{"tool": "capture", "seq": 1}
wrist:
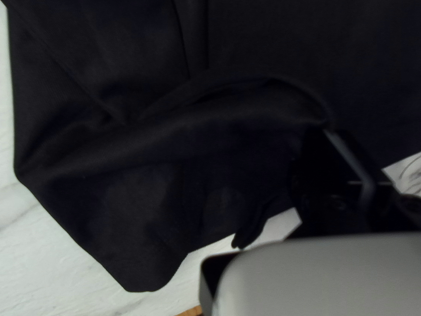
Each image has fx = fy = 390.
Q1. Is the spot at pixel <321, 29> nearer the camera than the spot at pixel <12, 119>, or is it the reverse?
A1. The spot at pixel <12, 119>

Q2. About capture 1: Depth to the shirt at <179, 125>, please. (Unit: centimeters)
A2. 19 cm

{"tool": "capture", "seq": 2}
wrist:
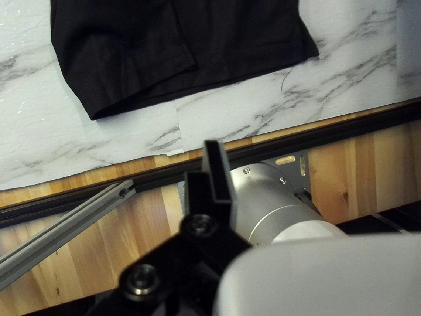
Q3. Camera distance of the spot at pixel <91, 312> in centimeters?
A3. 9 cm

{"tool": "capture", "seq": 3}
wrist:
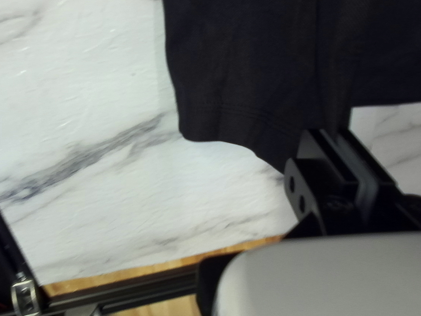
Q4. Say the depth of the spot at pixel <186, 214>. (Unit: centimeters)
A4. 34 cm

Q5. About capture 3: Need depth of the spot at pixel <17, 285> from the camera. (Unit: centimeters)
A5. 34 cm

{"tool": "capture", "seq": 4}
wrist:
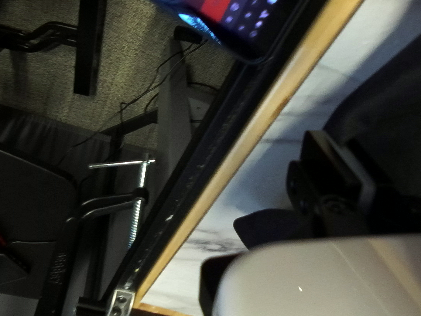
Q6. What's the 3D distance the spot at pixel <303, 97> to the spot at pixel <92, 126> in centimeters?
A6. 113 cm

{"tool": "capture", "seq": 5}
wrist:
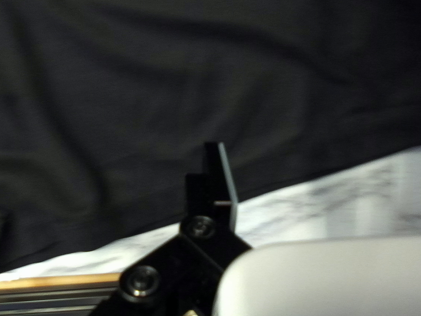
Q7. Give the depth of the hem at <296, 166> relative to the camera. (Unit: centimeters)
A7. 29 cm

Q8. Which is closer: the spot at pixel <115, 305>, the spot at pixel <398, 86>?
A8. The spot at pixel <115, 305>

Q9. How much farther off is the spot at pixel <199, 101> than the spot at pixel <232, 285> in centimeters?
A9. 20 cm

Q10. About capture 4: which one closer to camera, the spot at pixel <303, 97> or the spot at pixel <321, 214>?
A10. The spot at pixel <321, 214>

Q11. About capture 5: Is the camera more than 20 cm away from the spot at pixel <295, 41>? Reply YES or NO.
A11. YES

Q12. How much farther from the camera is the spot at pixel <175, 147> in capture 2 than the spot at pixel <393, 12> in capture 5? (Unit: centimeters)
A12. 23 cm

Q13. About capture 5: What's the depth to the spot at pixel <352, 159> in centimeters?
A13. 30 cm

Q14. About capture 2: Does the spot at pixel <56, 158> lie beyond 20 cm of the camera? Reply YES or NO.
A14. YES

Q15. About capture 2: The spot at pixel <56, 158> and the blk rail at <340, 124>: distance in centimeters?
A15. 38 cm

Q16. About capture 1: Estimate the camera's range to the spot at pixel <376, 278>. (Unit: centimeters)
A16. 8 cm

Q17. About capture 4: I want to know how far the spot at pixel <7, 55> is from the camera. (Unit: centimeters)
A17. 108 cm

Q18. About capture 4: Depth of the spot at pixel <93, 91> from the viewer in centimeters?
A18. 118 cm

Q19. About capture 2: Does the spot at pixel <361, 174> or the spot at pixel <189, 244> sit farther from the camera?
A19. The spot at pixel <361, 174>

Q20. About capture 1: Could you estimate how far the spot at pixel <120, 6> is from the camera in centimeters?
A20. 18 cm

